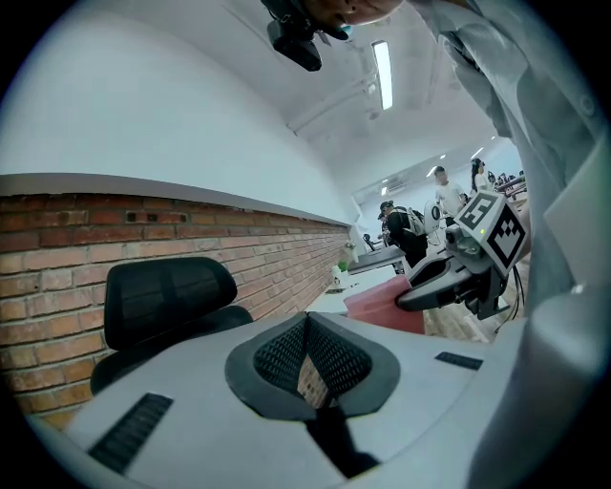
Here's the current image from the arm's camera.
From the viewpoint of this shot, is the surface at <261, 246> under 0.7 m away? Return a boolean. false
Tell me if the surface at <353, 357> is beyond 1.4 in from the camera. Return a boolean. true
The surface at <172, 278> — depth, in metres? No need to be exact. The depth is 0.30 m.
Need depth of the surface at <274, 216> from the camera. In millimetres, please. 1179 mm.
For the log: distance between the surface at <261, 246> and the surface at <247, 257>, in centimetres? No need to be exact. ~14 cm
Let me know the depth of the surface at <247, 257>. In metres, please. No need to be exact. 0.78 m from the camera.
